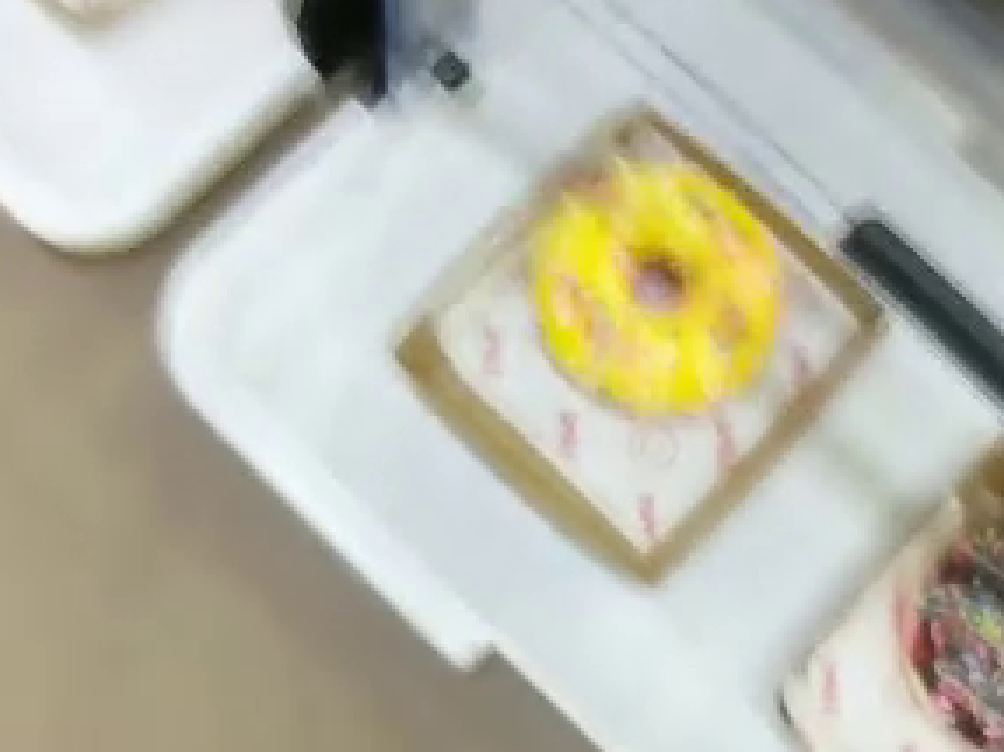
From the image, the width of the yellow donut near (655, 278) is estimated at 3.7in.
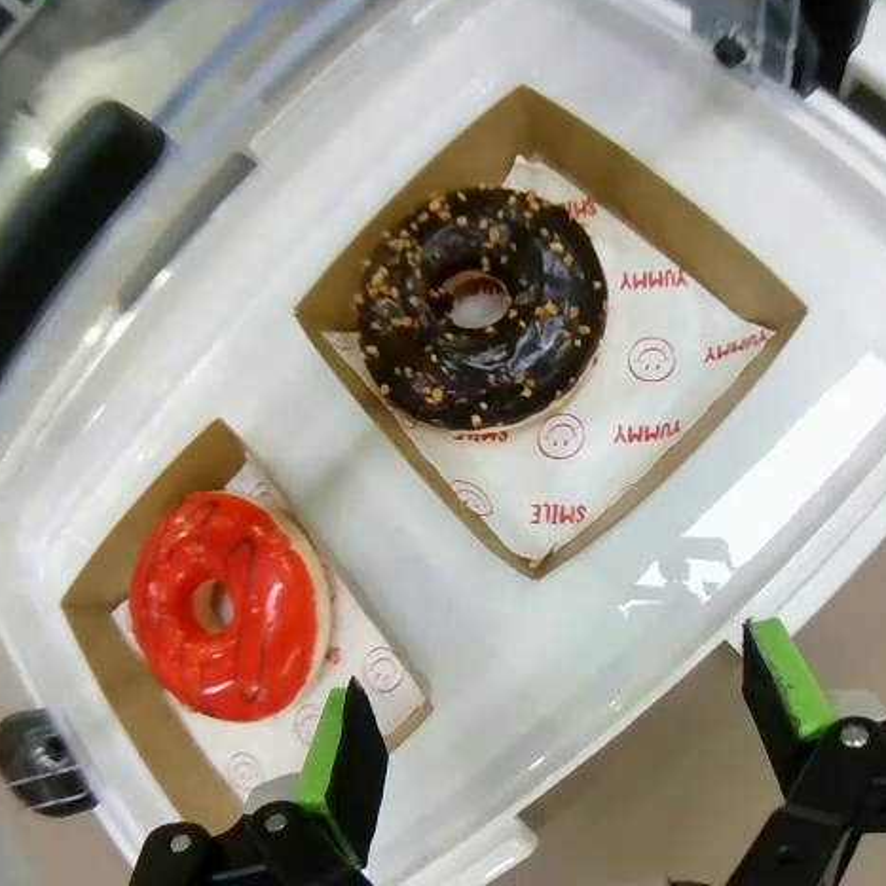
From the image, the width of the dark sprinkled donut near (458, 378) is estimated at 3.5in.
